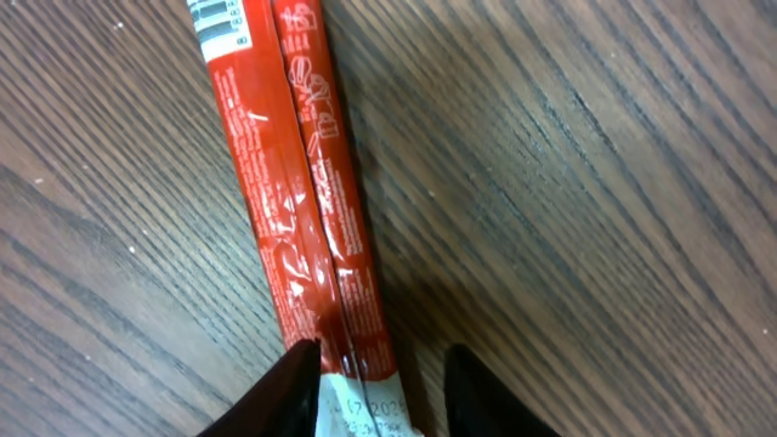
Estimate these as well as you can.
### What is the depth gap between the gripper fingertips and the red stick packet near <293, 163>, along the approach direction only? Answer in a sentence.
Measured along the approach axis, the fingertips are short of the red stick packet near <293, 163> by 1.3 centimetres.

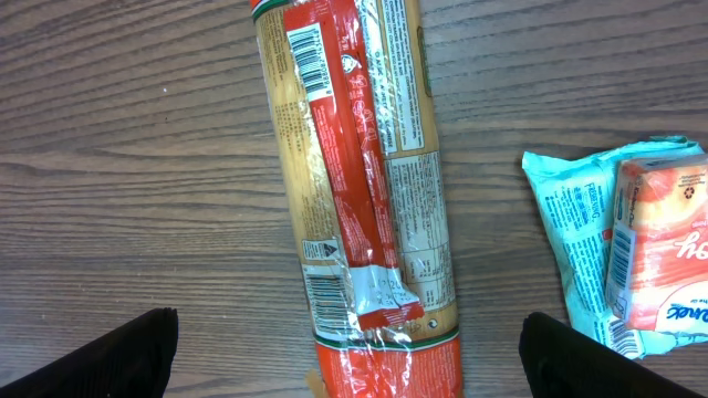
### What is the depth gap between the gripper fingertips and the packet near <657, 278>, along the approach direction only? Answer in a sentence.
Measured along the approach axis, the fingertips are short of the packet near <657, 278> by 5.2 centimetres.

